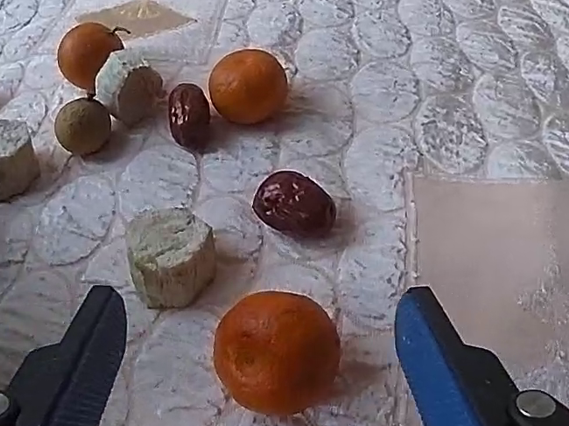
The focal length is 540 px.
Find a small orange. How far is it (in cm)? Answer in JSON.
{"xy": [276, 352], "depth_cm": 12.6}
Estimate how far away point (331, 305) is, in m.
0.164
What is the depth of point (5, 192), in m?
0.206
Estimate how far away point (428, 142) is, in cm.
20.9
